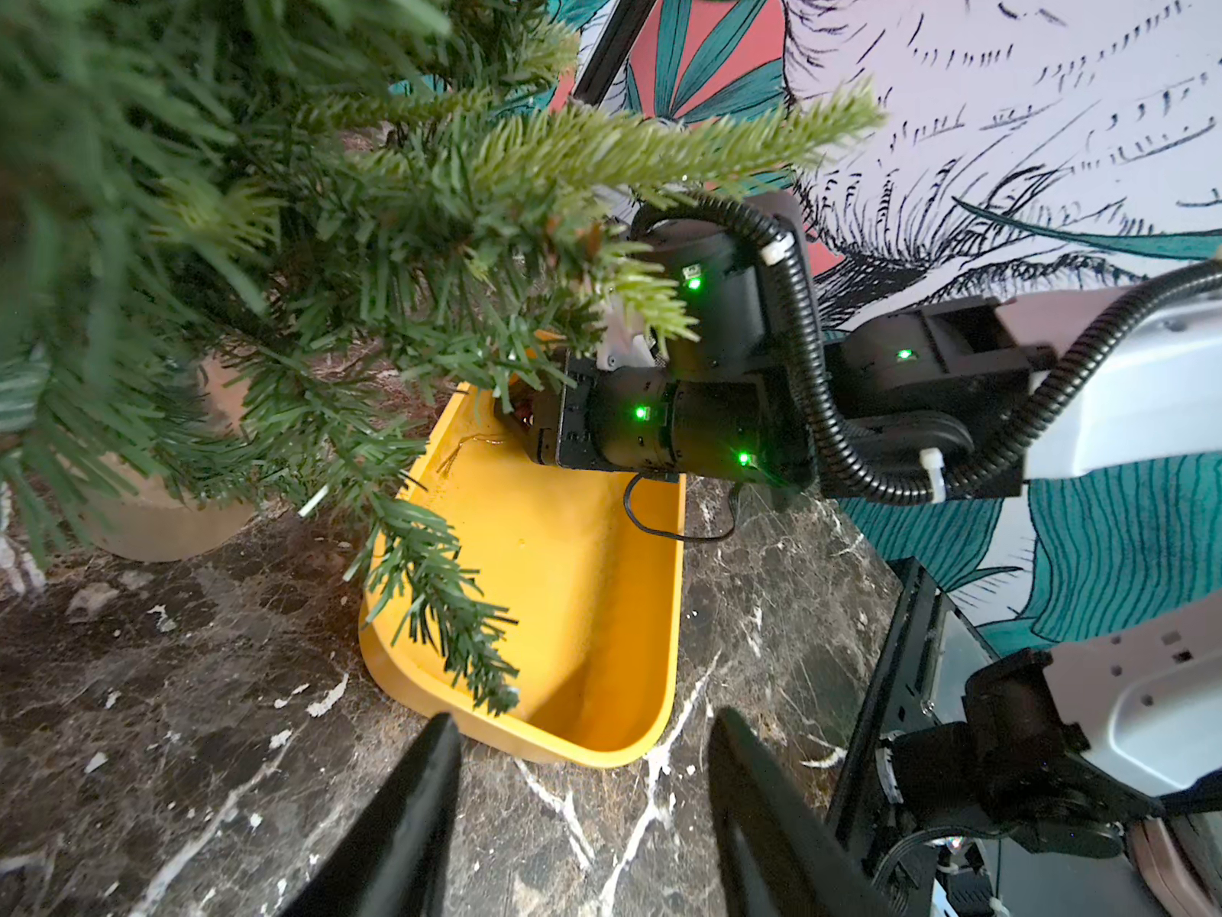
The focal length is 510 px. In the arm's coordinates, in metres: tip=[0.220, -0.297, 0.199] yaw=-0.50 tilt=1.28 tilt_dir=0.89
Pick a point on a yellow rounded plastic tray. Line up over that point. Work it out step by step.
Yellow rounded plastic tray: pixel (576, 594)
Where the gripper would land: (342, 860)
Offset right in the image: about 0.105 m
Offset up in the image: about 0.137 m
Image right, in the arm's axes = (cos(yaw), sin(yaw)) = (cos(-0.50), sin(-0.50)) = (0.878, -0.479)
Image up, in the arm's axes = (-sin(yaw), cos(yaw)) = (0.479, 0.878)
Move = offset right * image right + offset up * image up = 0.105 * (0.878, -0.479) + 0.137 * (0.479, 0.878) = (0.158, 0.070) m
New position = tip + move = (0.220, -0.297) + (0.158, 0.070) = (0.378, -0.227) m
Length of the move = sqrt(0.158^2 + 0.070^2) = 0.173 m
Lined up before the move (within 0.02 m)? 0.173 >= 0.02, so no
